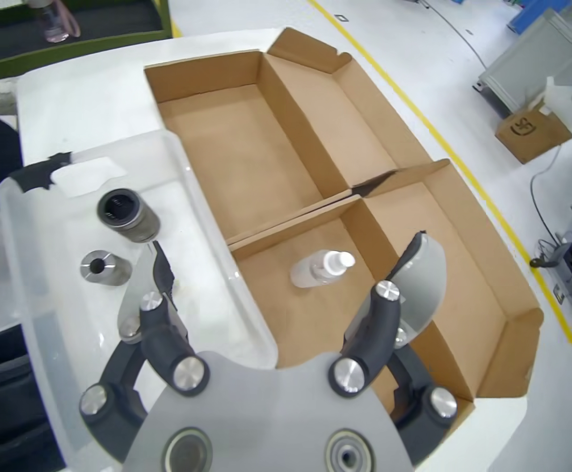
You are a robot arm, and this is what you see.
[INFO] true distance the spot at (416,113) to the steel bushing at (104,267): 193.2 cm
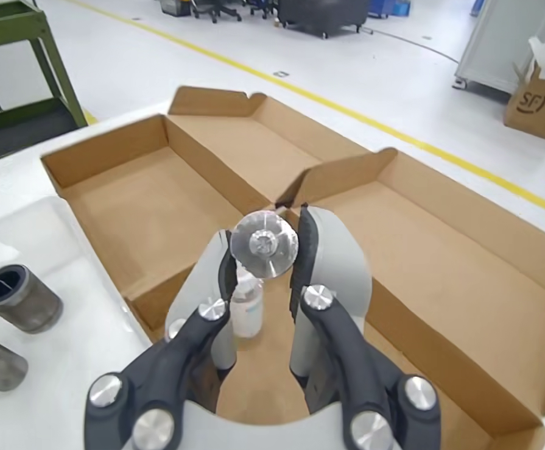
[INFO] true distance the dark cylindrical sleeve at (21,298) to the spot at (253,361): 24.6 cm
